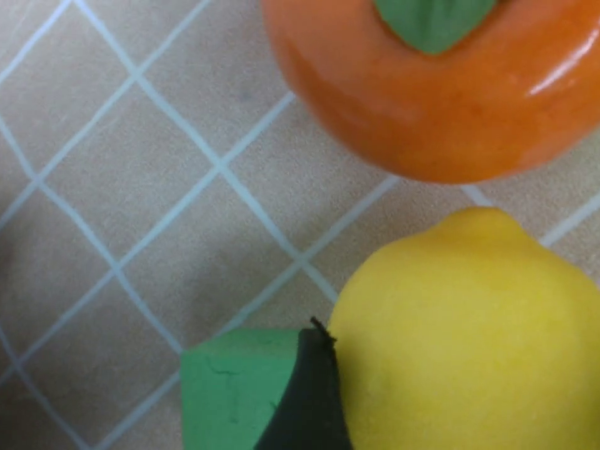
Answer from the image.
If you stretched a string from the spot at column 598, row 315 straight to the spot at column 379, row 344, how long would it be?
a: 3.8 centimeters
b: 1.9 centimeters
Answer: a: 3.8 centimeters
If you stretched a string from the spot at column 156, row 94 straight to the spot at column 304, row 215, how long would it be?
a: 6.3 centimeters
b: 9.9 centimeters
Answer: a: 6.3 centimeters
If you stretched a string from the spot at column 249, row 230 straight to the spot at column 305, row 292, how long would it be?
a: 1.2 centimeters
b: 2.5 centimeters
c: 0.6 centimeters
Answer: b: 2.5 centimeters
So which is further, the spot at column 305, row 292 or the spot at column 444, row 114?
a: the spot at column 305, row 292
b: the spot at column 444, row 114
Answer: a: the spot at column 305, row 292
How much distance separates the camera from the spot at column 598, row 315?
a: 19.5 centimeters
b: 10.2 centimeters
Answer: b: 10.2 centimeters
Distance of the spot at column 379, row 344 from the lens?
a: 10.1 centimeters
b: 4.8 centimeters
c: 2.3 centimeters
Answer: a: 10.1 centimeters
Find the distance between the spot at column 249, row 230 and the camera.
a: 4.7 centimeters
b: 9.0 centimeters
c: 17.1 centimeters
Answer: c: 17.1 centimeters
